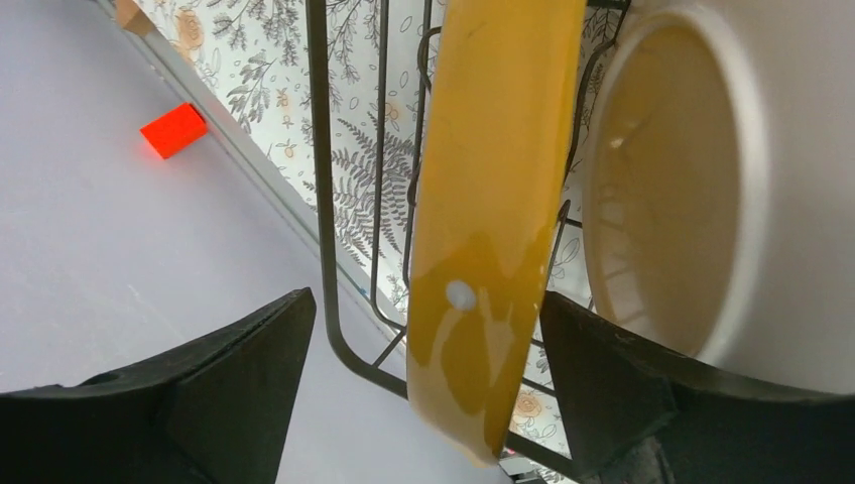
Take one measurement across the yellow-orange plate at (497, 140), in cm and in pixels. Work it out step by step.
Actual span ≈ 2.6 cm
Edges: (417, 216), (551, 234)
Span in the image = √((551 − 417)² + (234 − 216)²) = 135 px
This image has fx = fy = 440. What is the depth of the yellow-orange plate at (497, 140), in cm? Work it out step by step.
Depth = focal length × actual span ÷ span in the image = 440 × 2.6 ÷ 135 = 8.5 cm
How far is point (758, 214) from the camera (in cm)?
9.0
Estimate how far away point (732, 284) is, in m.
0.095
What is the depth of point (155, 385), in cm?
6.9
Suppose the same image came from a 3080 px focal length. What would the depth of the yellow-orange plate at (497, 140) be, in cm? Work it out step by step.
Depth = focal length × actual span ÷ span in the image = 3080 × 2.6 ÷ 135 = 59.3 cm
